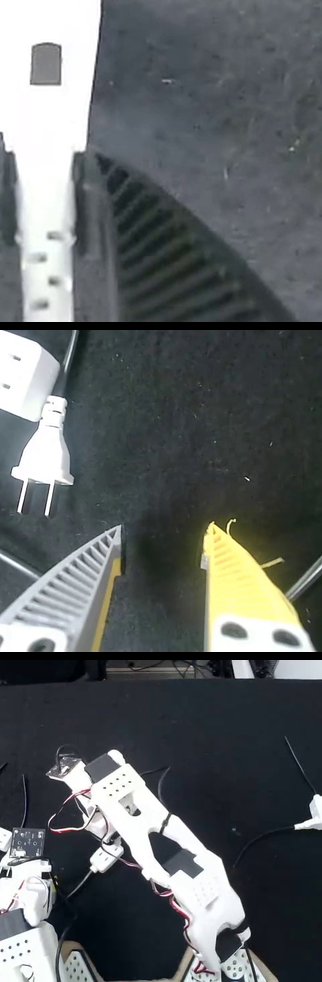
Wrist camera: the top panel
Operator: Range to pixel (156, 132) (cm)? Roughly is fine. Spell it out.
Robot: seventeen centimetres
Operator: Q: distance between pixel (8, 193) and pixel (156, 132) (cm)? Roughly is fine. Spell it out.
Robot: six centimetres
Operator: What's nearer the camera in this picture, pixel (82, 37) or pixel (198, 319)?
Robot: pixel (198, 319)
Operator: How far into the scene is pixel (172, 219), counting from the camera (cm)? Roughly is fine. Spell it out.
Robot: eleven centimetres
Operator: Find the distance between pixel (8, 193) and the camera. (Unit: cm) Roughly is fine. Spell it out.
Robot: twelve centimetres
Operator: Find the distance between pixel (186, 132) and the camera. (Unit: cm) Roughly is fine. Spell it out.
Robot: seventeen centimetres
